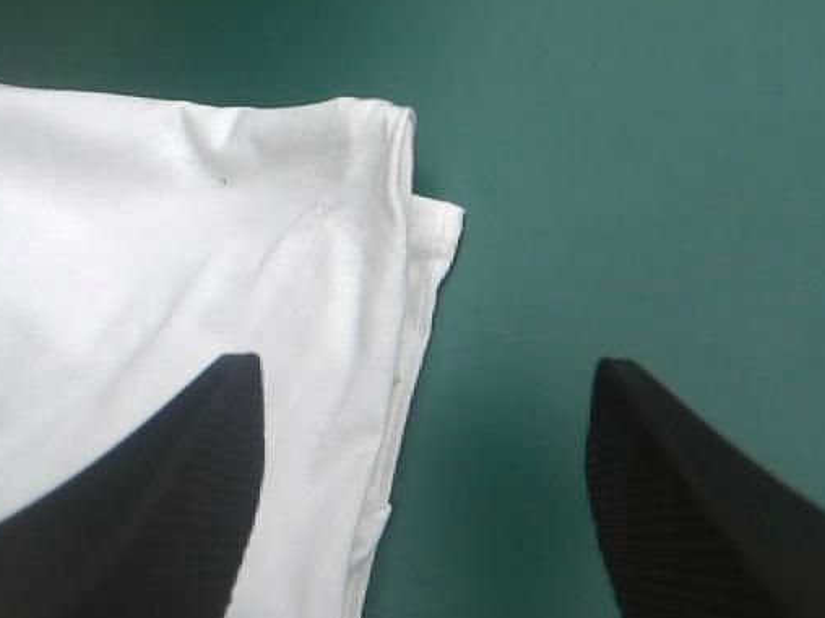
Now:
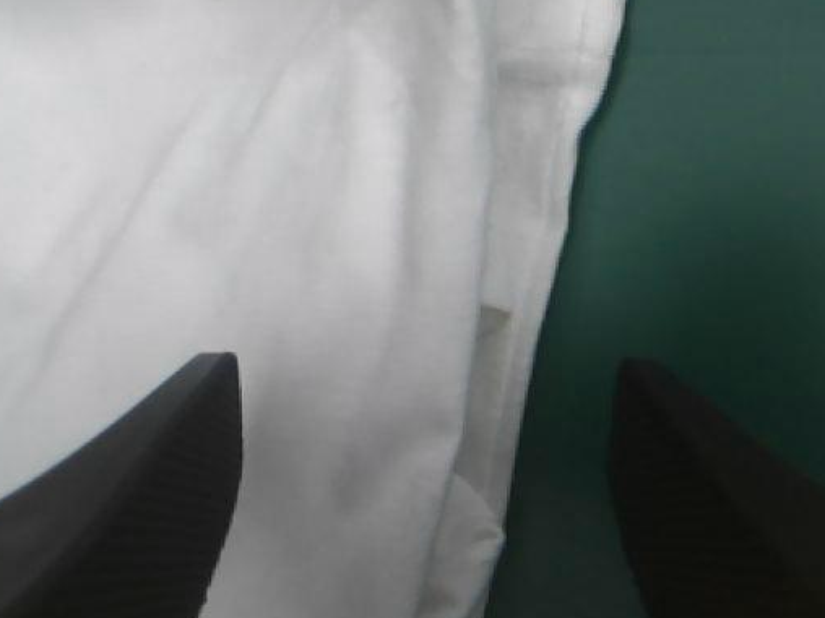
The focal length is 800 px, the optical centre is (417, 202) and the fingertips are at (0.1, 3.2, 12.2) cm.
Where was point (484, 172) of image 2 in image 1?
[403, 300]
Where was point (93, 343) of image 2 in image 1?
[133, 399]
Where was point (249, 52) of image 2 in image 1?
[250, 224]
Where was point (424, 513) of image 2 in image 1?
[363, 476]
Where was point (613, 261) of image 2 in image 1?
[453, 355]
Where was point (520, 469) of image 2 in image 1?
[398, 473]
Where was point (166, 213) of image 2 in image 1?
[196, 315]
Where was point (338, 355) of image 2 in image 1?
[317, 392]
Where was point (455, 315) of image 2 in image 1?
[385, 372]
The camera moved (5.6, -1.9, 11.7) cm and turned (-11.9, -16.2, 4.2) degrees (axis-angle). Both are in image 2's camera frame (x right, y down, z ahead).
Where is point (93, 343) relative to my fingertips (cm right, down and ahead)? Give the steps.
Same point in image 1: (133, 399)
Lens distortion: small
With the camera's turn undone = (133, 399) rotated by (11.9, 16.2, -4.2) degrees = (383, 233)
Shift in x = 383 − 93 = 290 px
Pixels from centre = 383 − 417 = -34 px
Depth = (focal length × move right − pixels from centre × move ahead) / shift = (800 × 5.6 − (-34) × 11.7) / 290 = (4480 − (-397.8)) / 290 = 4877.8 / 290 = 16.8 cm
Right of the camera = (x − centre x) × depth / focal length = (93 − 417) × 16.8 / 800 = -6.8 cm
Down from the camera = (y − centre y) × depth / focal length = (343 − 202) × 16.8 / 800 = 3.0 cm
Offset = (right, down, depth) − fingertips = (-6.8, 3.0, 16.8) − (0.1, 3.2, 12.2) = (-6.9, -0.2, 4.6) cm
If I closed now, would that point be between the fingertips? no
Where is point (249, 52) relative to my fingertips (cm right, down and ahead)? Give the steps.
Same point in image 1: (250, 224)
Lens distortion: small
With the camera's turn undone = (250, 224) rotated by (11.9, 16.2, -4.2) degrees = (474, 60)
Shift in x = 474 − 249 = 225 px
Pixels from centre = 474 − 417 = 57 px
Depth = (focal length × move right − pixels from centre × move ahead) / shift = (800 × 5.6 − 57 × 11.7) / 225 = (4480 − 666.9) / 225 = 3813.1 / 225 = 16.9 cm
Right of the camera = (x − centre x) × depth / focal length = (249 − 417) × 16.9 / 800 = -3.5 cm
Down from the camera = (y − centre y) × depth / focal length = (52 − 202) × 16.9 / 800 = -3.2 cm
Offset = (right, down, depth) − fingertips = (-3.5, -3.2, 16.9) − (0.1, 3.2, 12.2) = (-3.6, -6.4, 4.7) cm
If I closed now, would that point be between the fingertips? no
